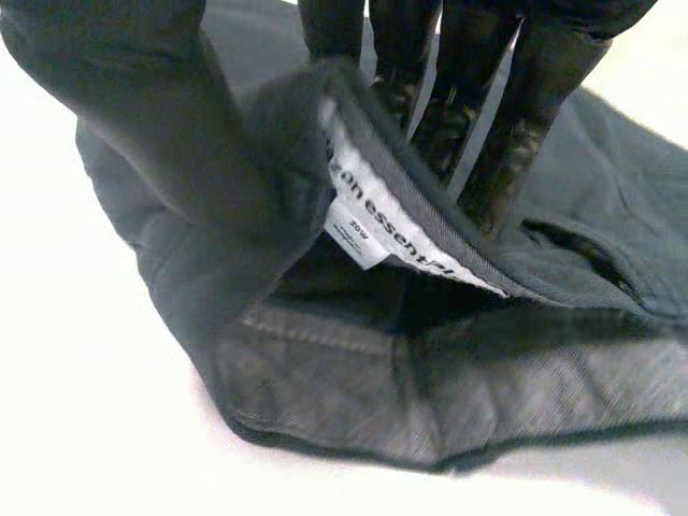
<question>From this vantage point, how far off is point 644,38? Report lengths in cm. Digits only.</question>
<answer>57.1</answer>
